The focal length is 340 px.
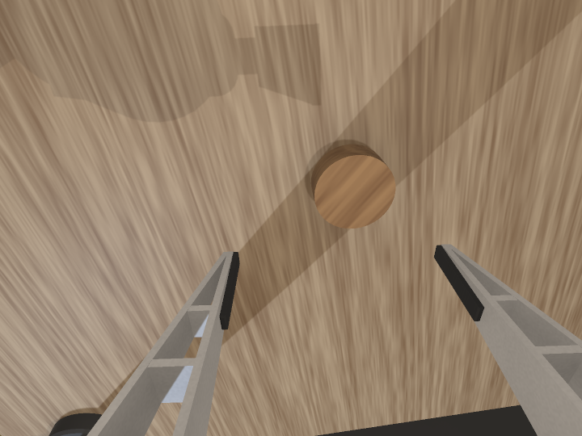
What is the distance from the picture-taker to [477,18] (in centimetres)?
20.7

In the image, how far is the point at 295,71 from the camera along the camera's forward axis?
216 mm

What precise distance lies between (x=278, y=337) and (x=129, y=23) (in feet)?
0.925

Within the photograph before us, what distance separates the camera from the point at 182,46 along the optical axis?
20.6cm

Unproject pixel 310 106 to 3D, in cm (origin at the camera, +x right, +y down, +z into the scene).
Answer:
(1.3, -7.5, 22.7)

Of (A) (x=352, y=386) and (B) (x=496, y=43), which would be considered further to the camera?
(A) (x=352, y=386)

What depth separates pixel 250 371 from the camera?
14.16 inches

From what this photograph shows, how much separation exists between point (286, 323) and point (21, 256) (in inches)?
9.05

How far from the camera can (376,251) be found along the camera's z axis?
0.291 m

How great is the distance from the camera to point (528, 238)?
29.2 cm

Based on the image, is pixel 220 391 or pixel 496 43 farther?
pixel 220 391

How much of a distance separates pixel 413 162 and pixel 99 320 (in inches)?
11.98

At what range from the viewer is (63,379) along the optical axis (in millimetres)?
350

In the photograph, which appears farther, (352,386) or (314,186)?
(352,386)

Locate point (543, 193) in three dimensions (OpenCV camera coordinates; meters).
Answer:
(0.201, -0.020, 0.271)

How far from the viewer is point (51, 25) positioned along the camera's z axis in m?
0.197

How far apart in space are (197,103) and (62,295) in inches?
8.27

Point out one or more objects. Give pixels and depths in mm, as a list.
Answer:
- cylinder (352,186): 234 mm
